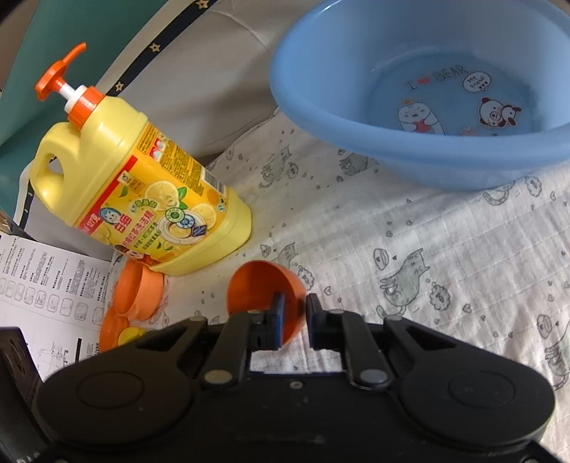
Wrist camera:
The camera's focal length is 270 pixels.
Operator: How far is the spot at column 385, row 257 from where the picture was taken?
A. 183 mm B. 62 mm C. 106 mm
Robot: A
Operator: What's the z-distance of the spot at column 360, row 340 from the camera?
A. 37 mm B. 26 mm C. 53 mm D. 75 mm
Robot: D
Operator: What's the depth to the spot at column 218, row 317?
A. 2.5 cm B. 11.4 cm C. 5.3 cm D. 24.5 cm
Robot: D
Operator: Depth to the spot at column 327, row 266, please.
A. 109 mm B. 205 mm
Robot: B
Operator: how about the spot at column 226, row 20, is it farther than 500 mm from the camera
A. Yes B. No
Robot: B
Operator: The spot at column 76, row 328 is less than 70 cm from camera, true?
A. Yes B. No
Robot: A
